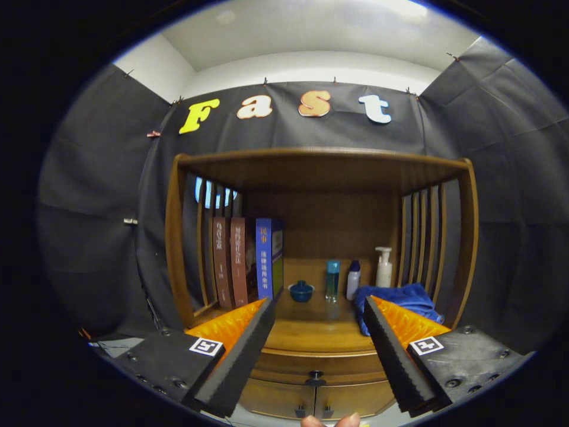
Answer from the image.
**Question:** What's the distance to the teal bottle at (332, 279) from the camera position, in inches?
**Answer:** approx. 19.8 inches

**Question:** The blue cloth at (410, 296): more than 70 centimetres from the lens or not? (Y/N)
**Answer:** N

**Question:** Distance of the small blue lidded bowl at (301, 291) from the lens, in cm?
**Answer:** approx. 49.0 centimetres

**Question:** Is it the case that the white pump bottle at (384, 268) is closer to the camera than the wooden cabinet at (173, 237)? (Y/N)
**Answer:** N

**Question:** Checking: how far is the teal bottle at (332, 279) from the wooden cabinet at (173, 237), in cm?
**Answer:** approx. 41.9 centimetres

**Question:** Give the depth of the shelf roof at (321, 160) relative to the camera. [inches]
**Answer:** approx. 12.3 inches

